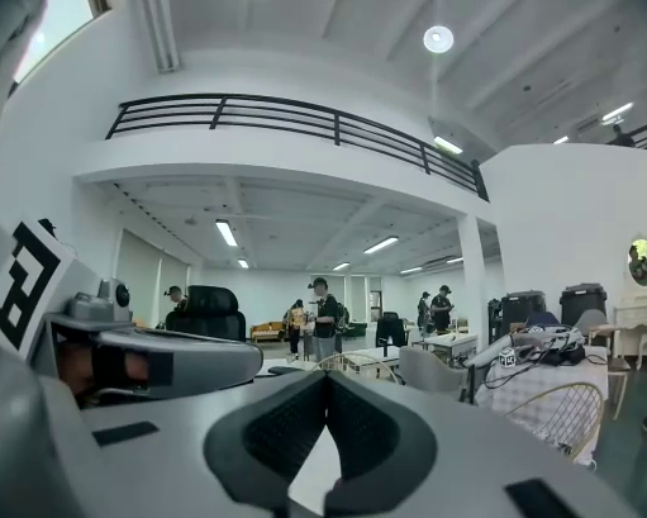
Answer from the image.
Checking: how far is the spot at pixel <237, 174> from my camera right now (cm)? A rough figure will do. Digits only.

185

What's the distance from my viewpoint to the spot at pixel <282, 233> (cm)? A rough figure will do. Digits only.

416

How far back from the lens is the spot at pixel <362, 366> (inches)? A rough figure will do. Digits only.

65

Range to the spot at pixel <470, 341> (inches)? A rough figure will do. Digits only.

84

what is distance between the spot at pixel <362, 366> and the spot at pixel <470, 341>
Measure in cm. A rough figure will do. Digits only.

179

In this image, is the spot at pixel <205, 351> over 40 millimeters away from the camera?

Yes.

